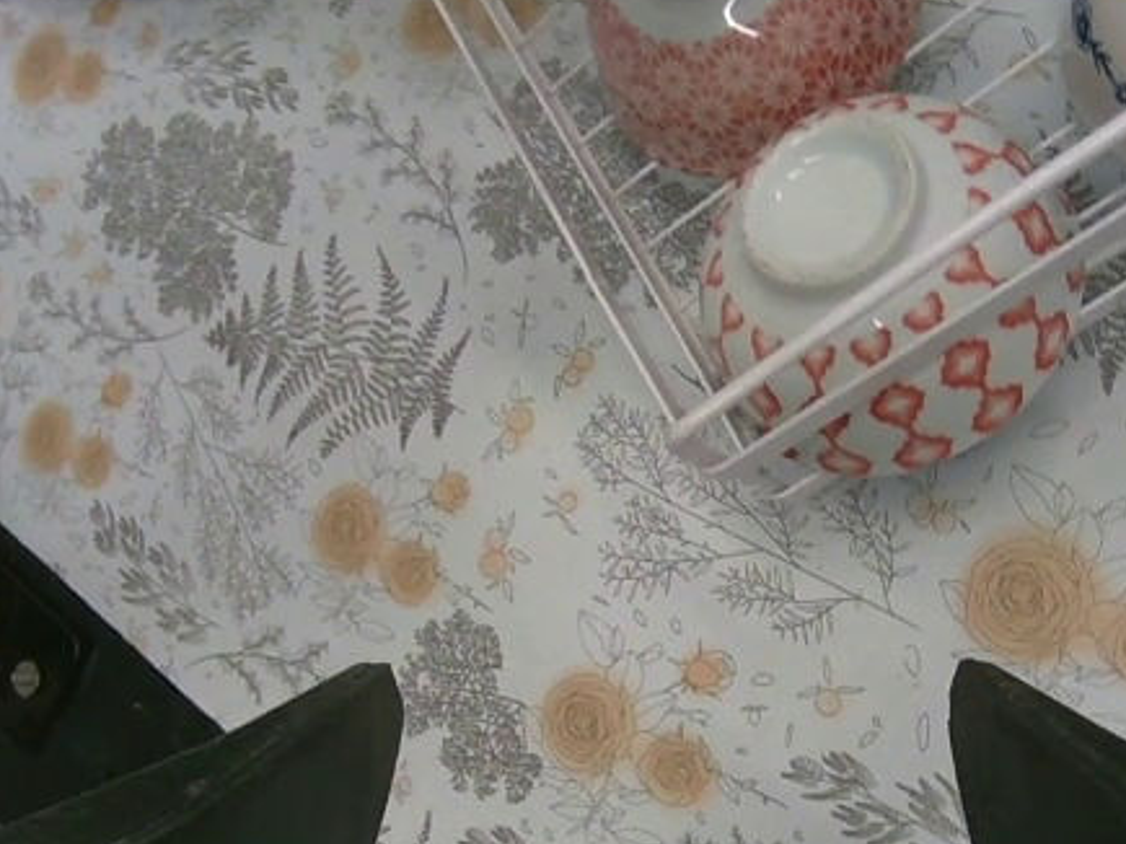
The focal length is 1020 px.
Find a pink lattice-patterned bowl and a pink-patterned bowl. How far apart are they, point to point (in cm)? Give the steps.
Pink lattice-patterned bowl: pixel (883, 172), depth ≈ 26.4 cm
Pink-patterned bowl: pixel (728, 24), depth ≈ 30.3 cm
Gap in the image plane ≈ 7.1 cm
Depth gap = 30.3 - 26.4 = 3.9 cm
Straight-line distance = sqrt(gap in the image plane^2 + depth gap^2) = sqrt(7.1^2 + 3.9^2) = 8.1 cm
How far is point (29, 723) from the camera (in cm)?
52.3
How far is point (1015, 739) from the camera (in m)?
0.12
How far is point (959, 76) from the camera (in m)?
0.36
